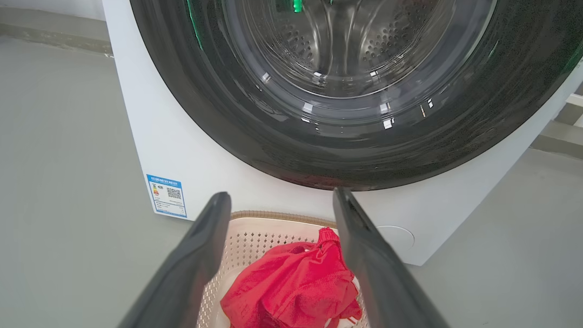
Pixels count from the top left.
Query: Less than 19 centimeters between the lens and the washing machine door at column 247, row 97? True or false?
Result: False
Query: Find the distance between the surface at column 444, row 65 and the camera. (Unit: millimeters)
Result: Approximately 291 millimeters
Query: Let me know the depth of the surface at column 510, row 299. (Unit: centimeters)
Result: Approximately 52.8 centimeters
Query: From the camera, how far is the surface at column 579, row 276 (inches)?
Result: Approximately 23.4 inches
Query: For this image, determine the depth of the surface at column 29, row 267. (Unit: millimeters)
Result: Approximately 432 millimeters
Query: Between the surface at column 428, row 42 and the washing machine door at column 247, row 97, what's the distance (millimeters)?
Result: Approximately 221 millimeters
